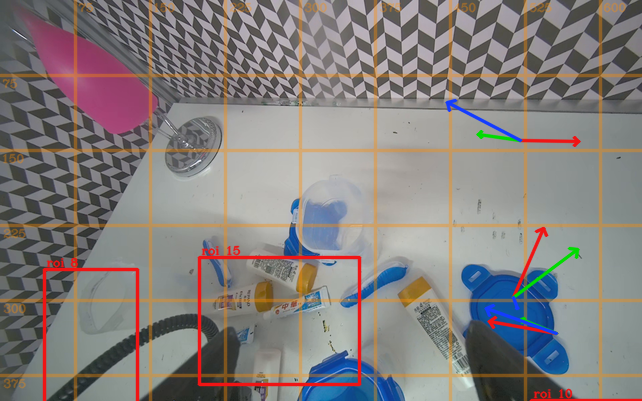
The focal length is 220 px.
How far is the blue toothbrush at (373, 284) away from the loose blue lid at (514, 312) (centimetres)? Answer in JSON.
{"value_cm": 16.9}
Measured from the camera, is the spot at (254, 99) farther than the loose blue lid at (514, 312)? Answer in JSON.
{"value": true}
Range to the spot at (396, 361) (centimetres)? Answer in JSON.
{"value_cm": 28.9}
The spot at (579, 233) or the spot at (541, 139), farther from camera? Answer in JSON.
{"value": "spot at (541, 139)"}
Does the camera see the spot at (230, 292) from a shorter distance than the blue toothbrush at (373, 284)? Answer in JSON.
{"value": false}
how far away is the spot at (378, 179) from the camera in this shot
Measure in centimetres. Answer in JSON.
{"value_cm": 38.6}
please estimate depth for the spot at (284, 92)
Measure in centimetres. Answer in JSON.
{"value_cm": 50.1}
